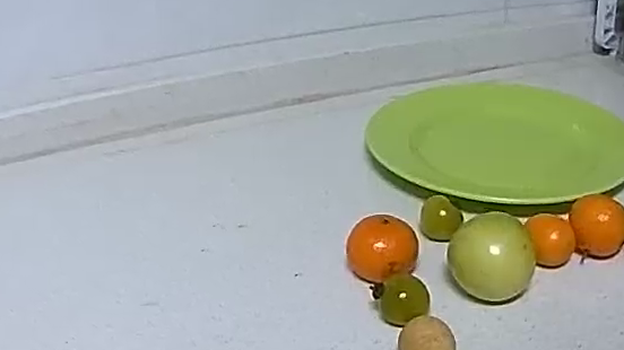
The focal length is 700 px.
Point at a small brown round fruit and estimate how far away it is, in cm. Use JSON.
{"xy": [427, 344], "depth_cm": 33.0}
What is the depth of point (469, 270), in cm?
37.1
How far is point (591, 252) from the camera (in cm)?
41.2
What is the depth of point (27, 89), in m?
0.559
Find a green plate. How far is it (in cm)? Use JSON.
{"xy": [465, 141], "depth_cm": 56.8}
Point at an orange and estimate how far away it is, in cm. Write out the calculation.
Position in the image: (383, 248)
Opposite edges: (348, 259), (415, 235)
Size in the image = sqrt((415 - 348)^2 + (259 - 235)^2) = 71 px
Real size ≈ 4.1 cm
Depth = focal length * real size / size in the image = 700 * 4.1 / 71 = 40.4 cm
